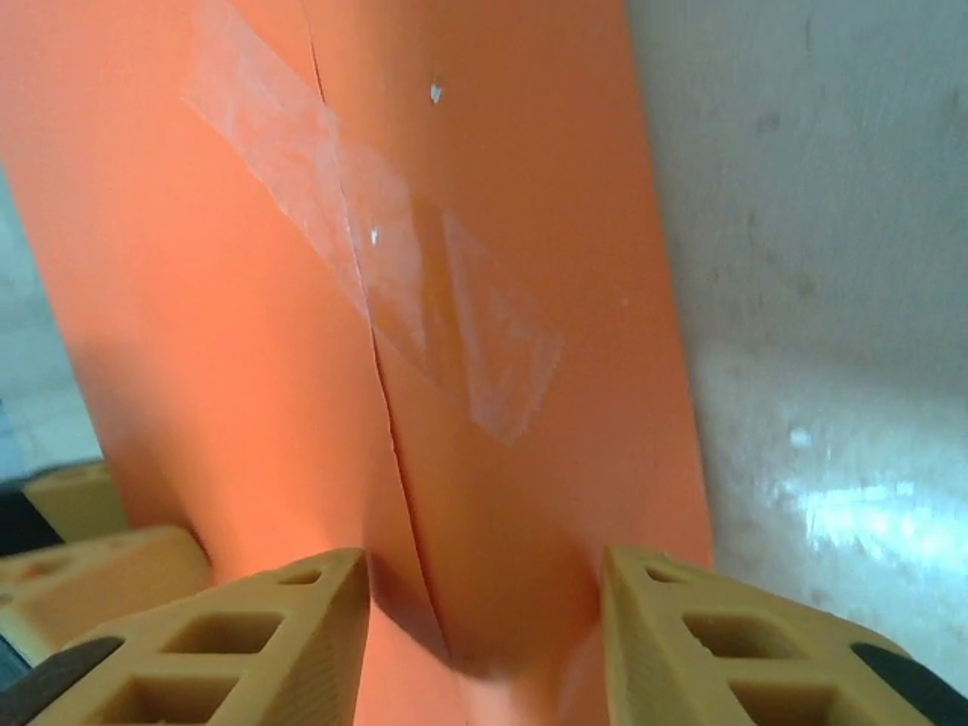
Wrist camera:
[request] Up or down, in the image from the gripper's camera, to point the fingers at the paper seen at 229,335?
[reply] Up
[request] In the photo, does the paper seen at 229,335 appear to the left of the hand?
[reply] Yes
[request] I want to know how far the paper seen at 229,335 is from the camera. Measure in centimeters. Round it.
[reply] Approximately 11 centimetres
